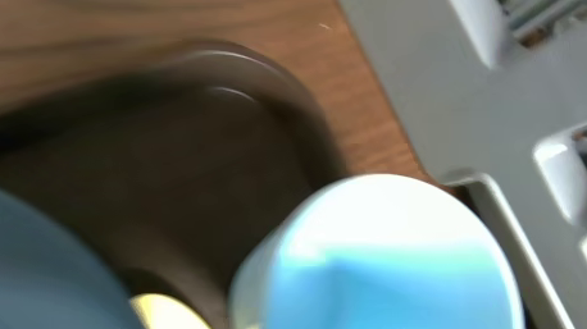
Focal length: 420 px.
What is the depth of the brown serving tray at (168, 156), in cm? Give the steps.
Real size ~ 12.3 cm
Opposite edges: (108, 262), (261, 57)
Size in the image = sqrt((261 - 108)**2 + (262 - 57)**2) = 256 px
Depth = focal length * real size / size in the image = 420 * 12.3 / 256 = 20.2 cm
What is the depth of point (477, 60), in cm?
17.1
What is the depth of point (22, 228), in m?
0.132
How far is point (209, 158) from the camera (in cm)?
19.4
